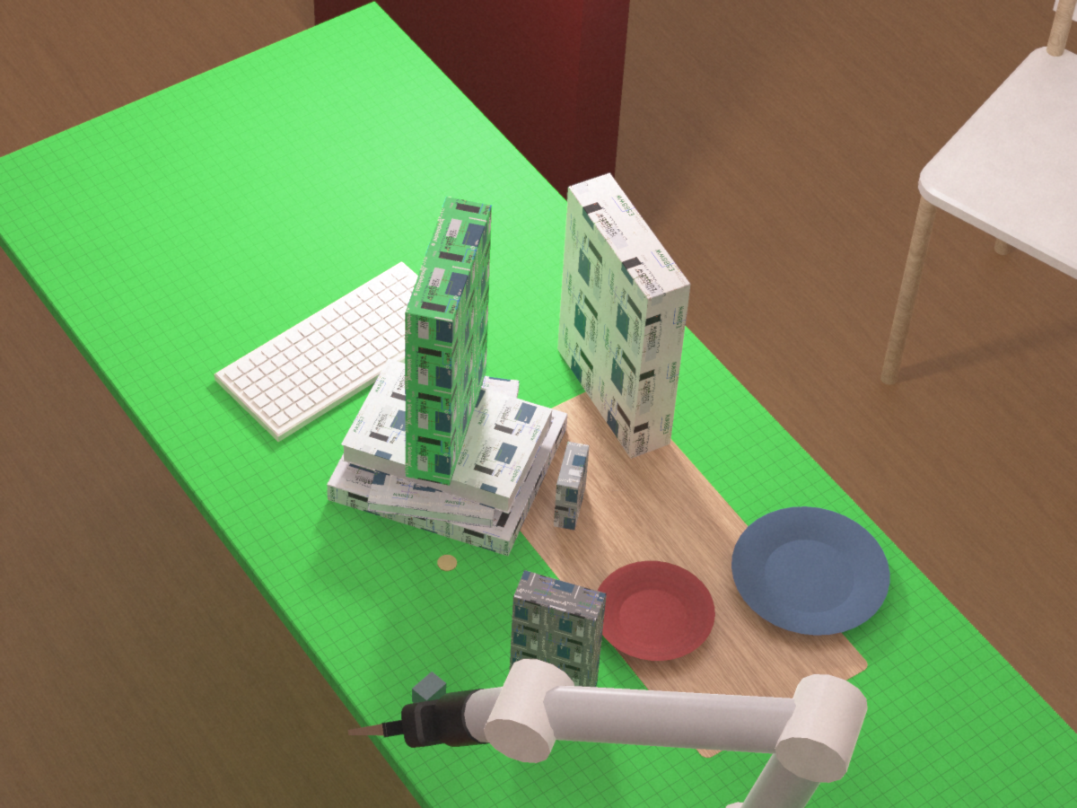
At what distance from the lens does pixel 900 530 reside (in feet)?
12.66

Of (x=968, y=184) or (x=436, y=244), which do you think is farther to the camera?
(x=968, y=184)

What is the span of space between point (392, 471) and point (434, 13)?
1.33 meters

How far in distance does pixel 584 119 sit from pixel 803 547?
1085mm

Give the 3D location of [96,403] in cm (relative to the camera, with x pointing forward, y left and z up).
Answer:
(396.1, 71.8, 0.1)

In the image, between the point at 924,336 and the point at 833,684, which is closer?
the point at 833,684

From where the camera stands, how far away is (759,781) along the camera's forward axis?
2.38m

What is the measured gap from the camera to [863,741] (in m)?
2.73

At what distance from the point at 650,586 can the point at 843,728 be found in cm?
62.0

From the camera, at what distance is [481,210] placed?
2.73 m

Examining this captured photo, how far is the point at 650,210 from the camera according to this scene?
14.079 ft

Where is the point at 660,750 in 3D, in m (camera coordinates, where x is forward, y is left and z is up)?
(2.715, -0.135, -0.386)

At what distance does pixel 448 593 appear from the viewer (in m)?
2.84

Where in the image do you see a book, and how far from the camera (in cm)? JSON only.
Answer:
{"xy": [484, 452], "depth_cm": 287.8}

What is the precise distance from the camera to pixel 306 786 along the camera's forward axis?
351.7 centimetres

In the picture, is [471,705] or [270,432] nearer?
[471,705]

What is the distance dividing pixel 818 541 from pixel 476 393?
44.4 centimetres

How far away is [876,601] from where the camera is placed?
2838mm

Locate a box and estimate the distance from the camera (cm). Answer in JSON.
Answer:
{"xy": [621, 314], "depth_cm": 284.8}
